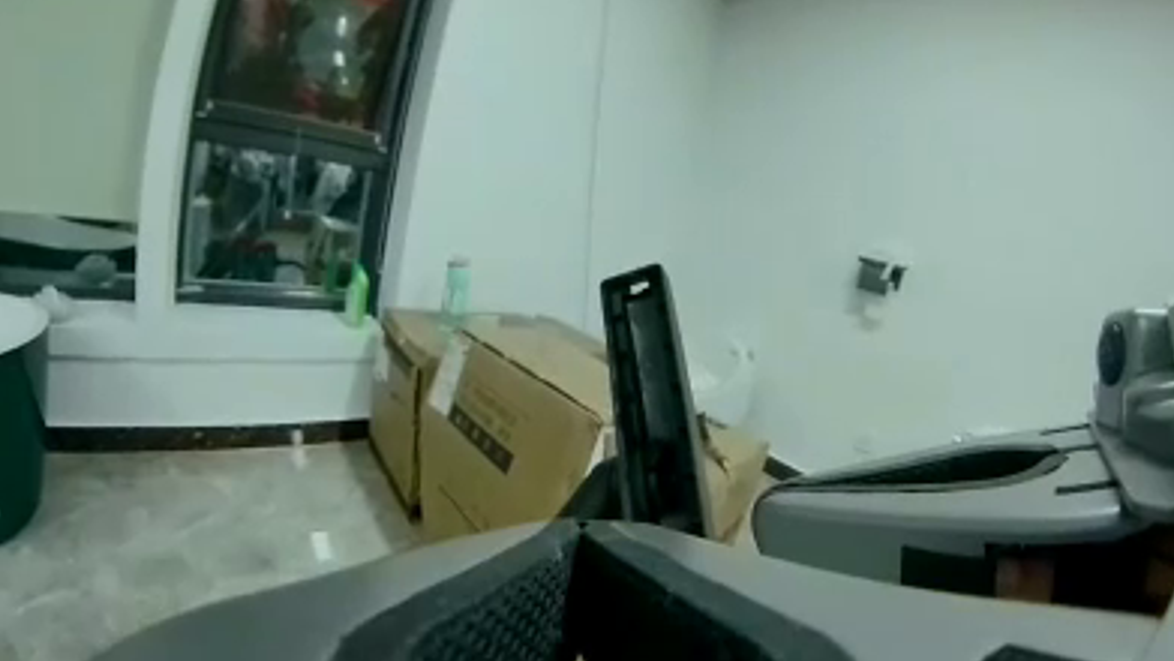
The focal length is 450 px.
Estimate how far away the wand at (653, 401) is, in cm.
26.5
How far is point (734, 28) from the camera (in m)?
2.244
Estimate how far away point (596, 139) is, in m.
1.946
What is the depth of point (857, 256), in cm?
181.0
